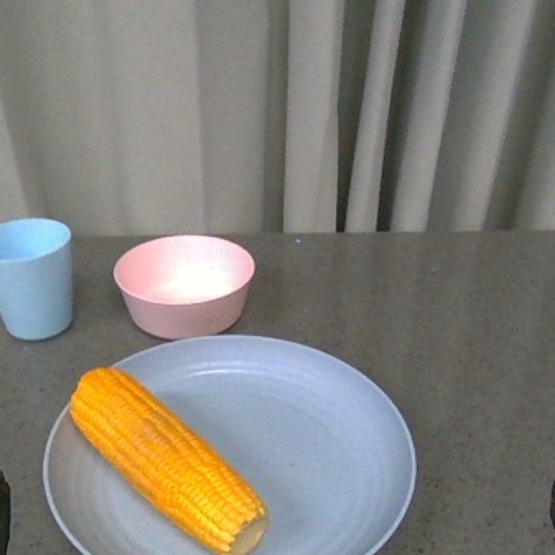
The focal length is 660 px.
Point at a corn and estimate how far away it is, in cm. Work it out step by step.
Location: (167, 461)
Edges: (140, 493), (194, 433)
Size in pixels = √((194 - 140)² + (493 - 433)²) = 81 px
Actual size ≈ 4.6 cm
Distance = focal length · actual size / size in pixels = 660 · 4.6 / 81 = 37.5 cm
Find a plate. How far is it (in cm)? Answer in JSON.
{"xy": [302, 424], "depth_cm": 45.6}
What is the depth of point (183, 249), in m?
0.621
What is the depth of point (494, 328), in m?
0.567
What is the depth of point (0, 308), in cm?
54.7
